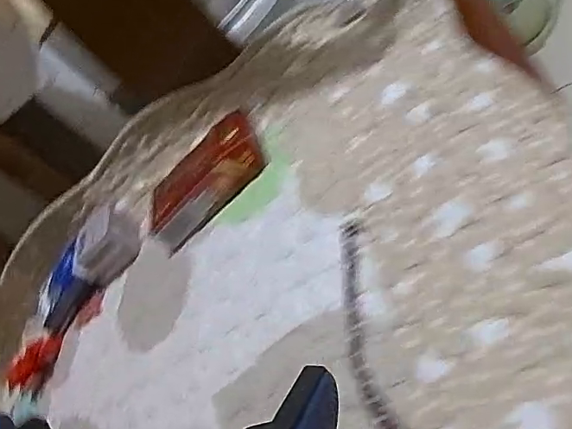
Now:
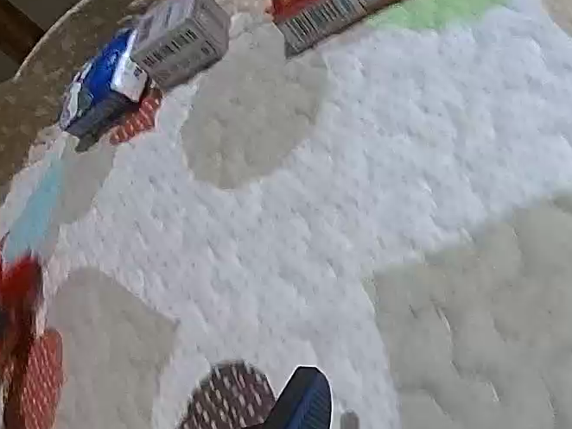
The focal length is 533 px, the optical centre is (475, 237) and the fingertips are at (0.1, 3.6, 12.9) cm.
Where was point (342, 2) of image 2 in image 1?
[191, 211]
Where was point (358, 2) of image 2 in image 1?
[202, 208]
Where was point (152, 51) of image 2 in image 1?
[89, 257]
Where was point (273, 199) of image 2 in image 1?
[167, 354]
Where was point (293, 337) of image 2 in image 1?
out of view
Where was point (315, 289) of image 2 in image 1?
[190, 408]
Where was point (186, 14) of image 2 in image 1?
[105, 230]
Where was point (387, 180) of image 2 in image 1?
[220, 332]
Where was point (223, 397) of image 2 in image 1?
out of view
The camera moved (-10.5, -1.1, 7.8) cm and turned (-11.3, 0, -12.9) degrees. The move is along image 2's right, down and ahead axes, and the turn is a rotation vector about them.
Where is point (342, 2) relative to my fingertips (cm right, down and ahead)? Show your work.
Match in image 1: (191, 211)
Lens distortion: too large to triangulate
Estimated depth ≈ 20.4 cm
Right of the camera ≈ -5.6 cm
Down from the camera ≈ -10.0 cm
Offset = (right, down, depth) − fingertips = (-5.6, -10.0, 20.4) − (0.1, 3.6, 12.9) = (-5.7, -13.6, 7.5) cm
Would closing now pinch that exact spot? no
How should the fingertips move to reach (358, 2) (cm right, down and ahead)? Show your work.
Match in image 1: (202, 208)
Lens distortion: too large to triangulate
Estimated depth ≈ 20.6 cm
Right of the camera ≈ -5.0 cm
Down from the camera ≈ -10.0 cm
Offset = (right, down, depth) − fingertips = (-5.0, -10.0, 20.6) − (0.1, 3.6, 12.9) = (-5.1, -13.6, 7.7) cm
Would closing now pinch that exact spot? no
